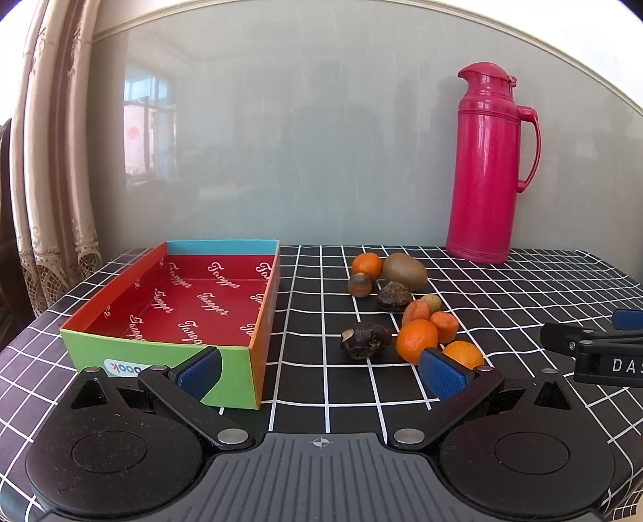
Q1. If I tell someone to run a cable straight from the camera to one object, which needs more cable, the tall pink thermos jug or the orange seen at (416,336)?
a. the tall pink thermos jug
b. the orange
A1. a

Q2. To get the dark brown fruit seen at (362,339) sharp after focusing on the tall pink thermos jug, would the focus have to move closer in?
a. yes
b. no
A2. a

Q3. Suppose a sound pulse were emitted from the camera. Which would it hit sooner, the kiwi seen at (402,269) or the dark brown fruit seen at (362,339)?
a. the dark brown fruit
b. the kiwi
A3. a

Q4. Once the picture is rotated 180 degrees, which would have the larger top-origin y pixel value, the kiwi or the tall pink thermos jug?
a. the kiwi
b. the tall pink thermos jug
A4. b

Q5. Numbering them 1 and 2 from the right in this photo, which gets number 1, the tall pink thermos jug or the dark brown fruit seen at (362,339)?
a. the dark brown fruit
b. the tall pink thermos jug
A5. b

Q6. If x were measured rightward from the left edge, which of the tall pink thermos jug and the image centre would have the higher x, the centre or the object?
a. the object
b. the centre
A6. a

